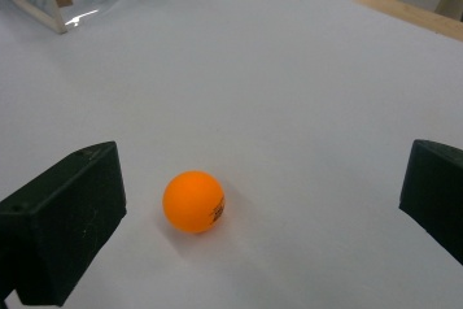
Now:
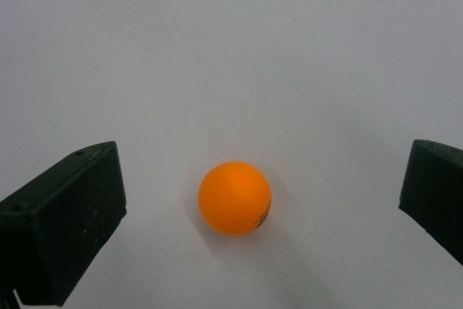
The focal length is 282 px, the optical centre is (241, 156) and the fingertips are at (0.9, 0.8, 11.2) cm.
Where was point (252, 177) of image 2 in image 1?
[206, 180]
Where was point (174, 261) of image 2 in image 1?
[146, 267]
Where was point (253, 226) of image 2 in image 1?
[210, 219]
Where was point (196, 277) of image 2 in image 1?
[167, 277]
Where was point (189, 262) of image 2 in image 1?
[160, 266]
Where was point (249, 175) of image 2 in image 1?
[203, 179]
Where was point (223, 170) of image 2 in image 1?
[181, 177]
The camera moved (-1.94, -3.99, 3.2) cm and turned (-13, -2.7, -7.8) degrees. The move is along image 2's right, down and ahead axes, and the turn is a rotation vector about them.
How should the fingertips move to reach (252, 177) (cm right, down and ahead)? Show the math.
Match in image 1: (206, 180)
Lens distortion: small
With the camera's turn undone = (206, 180) rotated by (13, 2.7, 7.8) degrees = (221, 112)
Parallax in y = 112 - 177 = -65 px
Pixels from centre = 112 - 156 = -44 px
Depth = (focal length * move down - pixels from centre * move ahead) / parallax = (282 * (-3.99) - (-44) * 3.2) / (-65) = (-1125.18 - (-140.8)) / (-65) = -984.38 / (-65) = 15.1 cm
Right of the camera = (x - centre x) * depth / focal length = (252 - 241) * 15.1 / 282 = 0.6 cm
Down from the camera = (y - centre y) * depth / focal length = (177 - 156) * 15.1 / 282 = 1.1 cm
Offset = (right, down, depth) - fingertips = (0.6, 1.1, 15.1) - (0.9, 0.8, 11.2) = (-0.3, 0.3, 3.9) cm
Is that point where the fingertips would close? no
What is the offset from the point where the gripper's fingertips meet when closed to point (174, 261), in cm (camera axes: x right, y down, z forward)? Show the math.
Match in image 1: (146, 267)
Lens distortion: small
With the camera's turn undone = (146, 267) rotated by (13, 2.7, 7.8) degrees = (156, 185)
Parallax in y = 185 - 261 = -76 px
Pixels from centre = 185 - 156 = 29 px
Depth = (focal length * move down - pixels from centre * move ahead) / parallax = (282 * (-3.99) - 29 * 3.2) / (-76) = (-1125.18 - 92.8) / (-76) = -1217.98 / (-76) = 16.0 cm
Right of the camera = (x - centre x) * depth / focal length = (174 - 241) * 16.0 / 282 = -3.8 cm
Down from the camera = (y - centre y) * depth / focal length = (261 - 156) * 16.0 / 282 = 6.0 cm
Offset = (right, down, depth) - fingertips = (-3.8, 6.0, 16.0) - (0.9, 0.8, 11.2) = (-4.7, 5.2, 4.8) cm
Is that point where the fingertips would close? no
